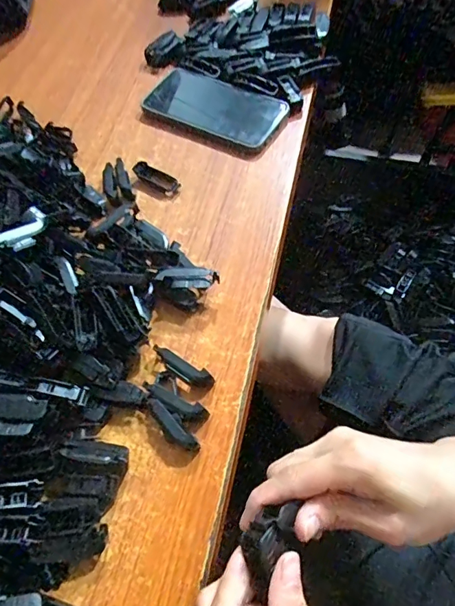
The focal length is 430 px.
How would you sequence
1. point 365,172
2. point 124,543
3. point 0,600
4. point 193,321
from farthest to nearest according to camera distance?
point 365,172 → point 193,321 → point 124,543 → point 0,600

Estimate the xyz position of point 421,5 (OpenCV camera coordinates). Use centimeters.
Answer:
(27.3, -41.7, 60.9)

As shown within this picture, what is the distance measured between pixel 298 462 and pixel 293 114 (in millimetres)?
377

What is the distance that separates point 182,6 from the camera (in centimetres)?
61.1

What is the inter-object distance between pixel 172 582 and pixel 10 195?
1.105 ft

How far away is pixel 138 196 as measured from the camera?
456 millimetres

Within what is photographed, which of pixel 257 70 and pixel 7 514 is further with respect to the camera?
pixel 257 70

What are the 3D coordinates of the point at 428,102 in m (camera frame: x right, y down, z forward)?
(0.357, -0.355, 0.770)

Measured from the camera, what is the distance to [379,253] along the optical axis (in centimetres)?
80.2

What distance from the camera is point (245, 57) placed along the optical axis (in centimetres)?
52.3

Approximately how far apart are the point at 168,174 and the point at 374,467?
357 mm

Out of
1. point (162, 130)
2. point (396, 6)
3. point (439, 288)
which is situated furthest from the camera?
point (439, 288)

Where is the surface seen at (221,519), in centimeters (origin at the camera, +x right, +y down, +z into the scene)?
(-0.4, 14.9, 29.9)

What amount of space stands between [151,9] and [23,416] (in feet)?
1.955

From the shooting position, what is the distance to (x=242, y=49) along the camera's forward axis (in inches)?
20.83

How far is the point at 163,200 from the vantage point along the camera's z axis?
448 millimetres

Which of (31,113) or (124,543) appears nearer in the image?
(124,543)

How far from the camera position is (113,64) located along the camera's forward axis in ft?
1.894

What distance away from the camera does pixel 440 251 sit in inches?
30.85

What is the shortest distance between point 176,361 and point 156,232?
0.441 ft

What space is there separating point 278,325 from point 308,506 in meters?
0.303

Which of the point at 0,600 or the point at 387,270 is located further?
the point at 387,270

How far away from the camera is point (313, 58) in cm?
51.2
